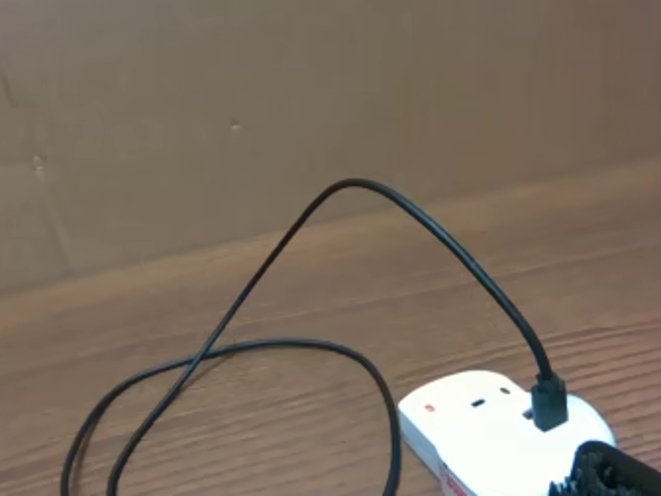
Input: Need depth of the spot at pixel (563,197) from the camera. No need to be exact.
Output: 61 centimeters from the camera.
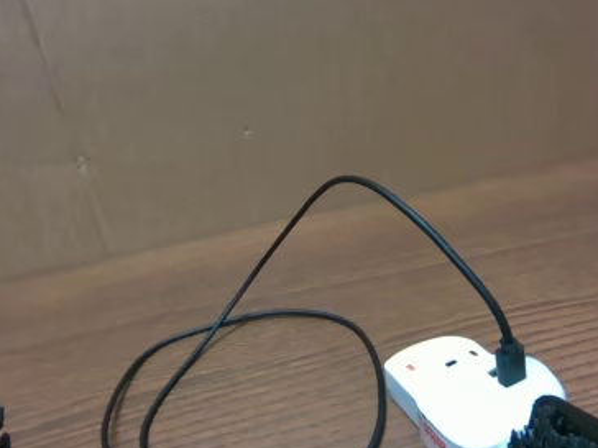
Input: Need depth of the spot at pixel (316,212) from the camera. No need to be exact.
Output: 64 centimeters from the camera.
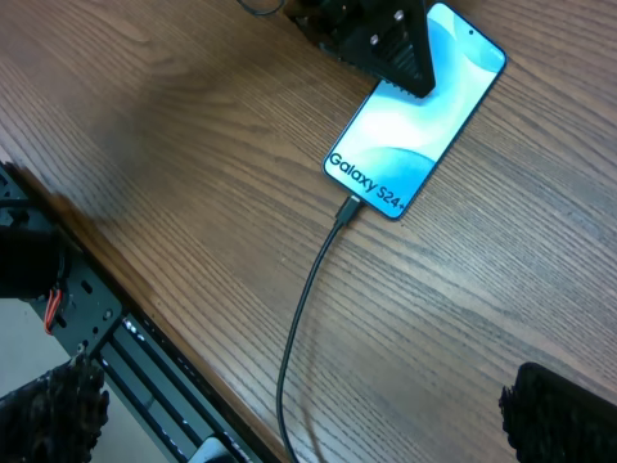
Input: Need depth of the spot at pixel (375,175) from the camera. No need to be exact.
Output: 33 centimeters from the camera.
